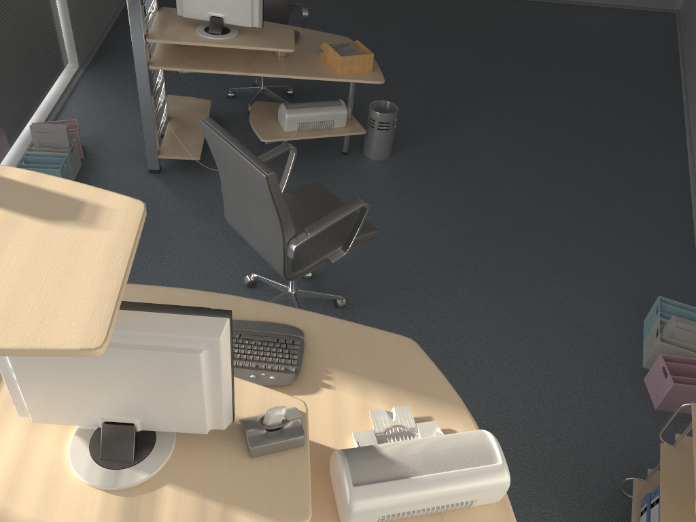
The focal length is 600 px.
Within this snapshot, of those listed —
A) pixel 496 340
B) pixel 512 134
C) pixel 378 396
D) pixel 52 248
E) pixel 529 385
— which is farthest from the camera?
pixel 512 134

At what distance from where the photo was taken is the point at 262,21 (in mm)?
3539

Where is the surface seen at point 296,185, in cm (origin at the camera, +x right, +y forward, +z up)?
(-35, 402, 50)

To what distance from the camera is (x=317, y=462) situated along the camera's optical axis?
166 cm

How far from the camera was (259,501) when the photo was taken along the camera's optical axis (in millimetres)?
1396

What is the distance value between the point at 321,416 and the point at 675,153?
14.5 feet

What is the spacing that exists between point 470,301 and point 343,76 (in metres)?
1.55

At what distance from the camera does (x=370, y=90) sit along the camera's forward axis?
5.28m

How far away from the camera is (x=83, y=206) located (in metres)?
1.22

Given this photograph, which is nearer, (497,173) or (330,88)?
(497,173)

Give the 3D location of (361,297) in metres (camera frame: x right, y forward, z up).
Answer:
(0.07, 3.25, -0.20)

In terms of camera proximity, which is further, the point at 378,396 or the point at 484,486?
the point at 378,396

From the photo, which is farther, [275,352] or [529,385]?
[529,385]

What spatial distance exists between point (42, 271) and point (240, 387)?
70cm

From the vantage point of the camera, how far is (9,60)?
3786mm

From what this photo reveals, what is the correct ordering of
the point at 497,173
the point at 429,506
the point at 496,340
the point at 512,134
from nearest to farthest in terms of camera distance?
the point at 429,506, the point at 496,340, the point at 497,173, the point at 512,134

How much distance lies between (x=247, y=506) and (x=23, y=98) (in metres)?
3.65

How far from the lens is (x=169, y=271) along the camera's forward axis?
10.7ft

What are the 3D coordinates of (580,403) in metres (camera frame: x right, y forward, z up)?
(1.10, 2.85, -0.67)

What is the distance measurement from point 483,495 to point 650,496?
44.6 inches

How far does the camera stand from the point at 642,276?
12.0ft

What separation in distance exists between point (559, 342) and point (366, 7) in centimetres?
517

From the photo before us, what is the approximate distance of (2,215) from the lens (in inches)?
46.1
